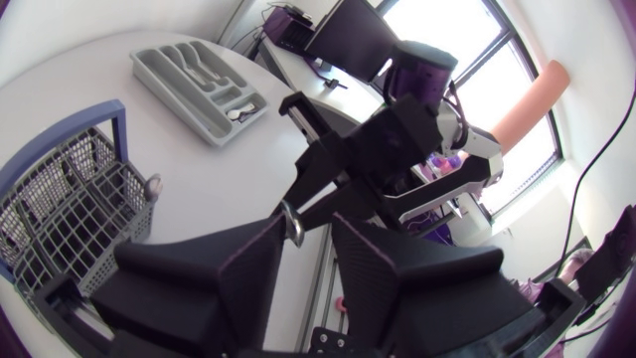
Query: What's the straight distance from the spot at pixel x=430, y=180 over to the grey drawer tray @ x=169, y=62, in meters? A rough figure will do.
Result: 1.7 m
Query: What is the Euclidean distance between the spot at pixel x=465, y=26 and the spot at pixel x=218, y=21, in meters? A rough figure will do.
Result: 2.4 m
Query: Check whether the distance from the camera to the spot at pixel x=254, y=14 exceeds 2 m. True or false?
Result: False
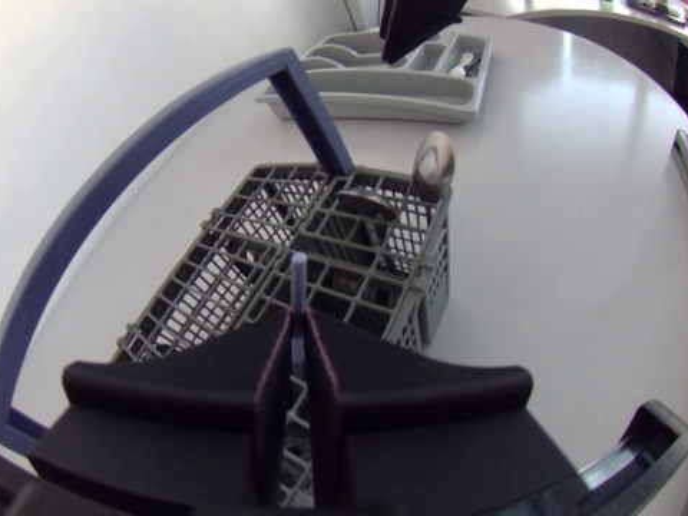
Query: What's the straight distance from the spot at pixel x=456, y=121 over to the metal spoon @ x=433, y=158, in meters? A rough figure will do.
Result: 0.3 m
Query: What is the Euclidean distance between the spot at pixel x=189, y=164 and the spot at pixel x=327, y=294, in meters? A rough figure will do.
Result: 0.5 m
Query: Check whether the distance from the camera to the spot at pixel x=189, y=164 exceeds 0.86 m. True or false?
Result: False
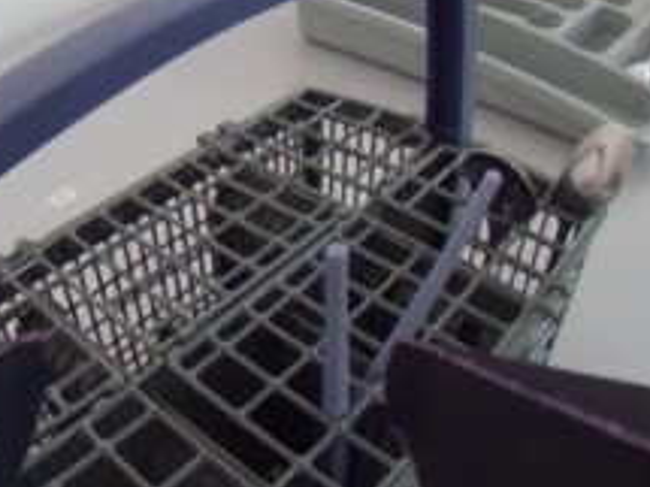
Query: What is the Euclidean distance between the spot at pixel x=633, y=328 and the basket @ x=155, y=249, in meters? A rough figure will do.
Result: 0.3 m
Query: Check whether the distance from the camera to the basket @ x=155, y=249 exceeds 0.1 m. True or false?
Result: True
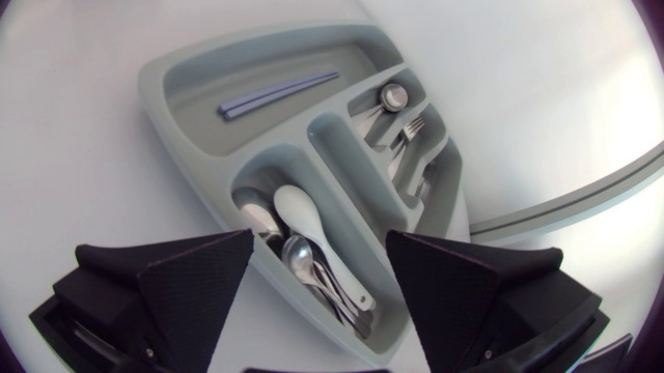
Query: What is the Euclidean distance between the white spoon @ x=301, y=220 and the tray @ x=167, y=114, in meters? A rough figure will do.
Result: 0.1 m
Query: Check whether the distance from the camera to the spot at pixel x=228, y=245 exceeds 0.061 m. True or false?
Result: True
